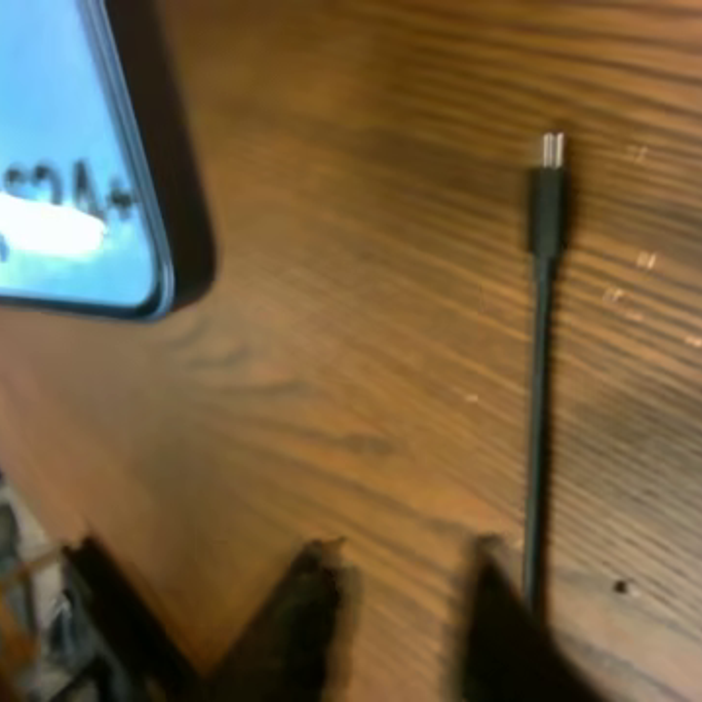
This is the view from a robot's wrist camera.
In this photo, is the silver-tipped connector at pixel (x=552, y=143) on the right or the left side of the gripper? Right
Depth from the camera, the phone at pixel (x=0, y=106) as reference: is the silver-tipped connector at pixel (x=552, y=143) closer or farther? Farther
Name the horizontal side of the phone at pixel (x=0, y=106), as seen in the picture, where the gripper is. Right
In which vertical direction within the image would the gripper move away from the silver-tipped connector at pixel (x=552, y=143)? Down
